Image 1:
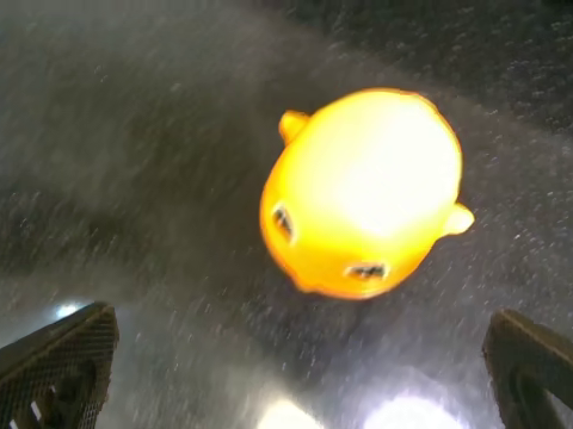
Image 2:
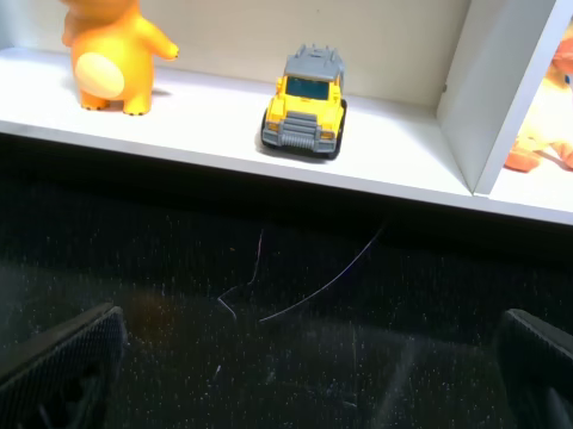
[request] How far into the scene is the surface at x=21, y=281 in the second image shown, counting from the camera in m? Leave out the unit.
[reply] 0.296
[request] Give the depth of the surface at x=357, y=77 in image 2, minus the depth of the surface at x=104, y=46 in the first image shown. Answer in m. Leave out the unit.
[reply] 0.157
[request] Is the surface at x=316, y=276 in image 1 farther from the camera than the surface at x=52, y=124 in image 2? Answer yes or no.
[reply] No.
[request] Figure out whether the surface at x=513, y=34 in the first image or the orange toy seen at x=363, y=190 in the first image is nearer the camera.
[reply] orange toy seen at x=363, y=190 in the first image
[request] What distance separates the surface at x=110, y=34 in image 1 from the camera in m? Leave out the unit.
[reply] 0.283
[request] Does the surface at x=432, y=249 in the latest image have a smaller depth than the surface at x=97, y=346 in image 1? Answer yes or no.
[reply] No.
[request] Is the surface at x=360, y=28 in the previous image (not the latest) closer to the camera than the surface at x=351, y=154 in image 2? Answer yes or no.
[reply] Yes.
